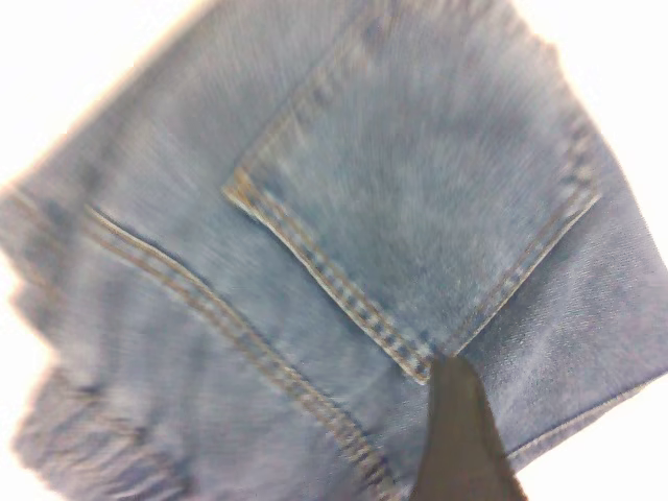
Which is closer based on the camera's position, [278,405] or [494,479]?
[494,479]

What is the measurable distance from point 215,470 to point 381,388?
0.258 ft

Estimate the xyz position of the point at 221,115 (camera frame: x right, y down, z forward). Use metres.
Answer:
(-0.049, -0.058, 0.259)

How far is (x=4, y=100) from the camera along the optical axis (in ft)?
0.86

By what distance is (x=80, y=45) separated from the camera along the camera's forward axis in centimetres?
26.5

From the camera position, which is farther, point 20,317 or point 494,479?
point 20,317

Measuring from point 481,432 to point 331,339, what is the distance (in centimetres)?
17.7

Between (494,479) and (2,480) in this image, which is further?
(2,480)

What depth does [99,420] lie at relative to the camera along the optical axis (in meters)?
0.28

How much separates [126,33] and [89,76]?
24mm

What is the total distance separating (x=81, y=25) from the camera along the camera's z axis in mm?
265

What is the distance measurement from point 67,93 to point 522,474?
0.837 ft

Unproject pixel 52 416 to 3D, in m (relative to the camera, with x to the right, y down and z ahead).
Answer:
(-0.123, 0.068, 0.275)

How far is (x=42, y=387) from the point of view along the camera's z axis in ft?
0.90

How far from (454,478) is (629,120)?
9.28 inches

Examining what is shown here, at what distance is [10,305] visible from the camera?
0.27 m

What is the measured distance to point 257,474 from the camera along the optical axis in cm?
27.5

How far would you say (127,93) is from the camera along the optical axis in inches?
10.45

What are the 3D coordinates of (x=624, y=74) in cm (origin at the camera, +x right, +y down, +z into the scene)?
(12.0, -7.8, 27.5)

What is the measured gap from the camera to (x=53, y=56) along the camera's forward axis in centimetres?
26.5

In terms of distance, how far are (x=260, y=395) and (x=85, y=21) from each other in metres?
0.17
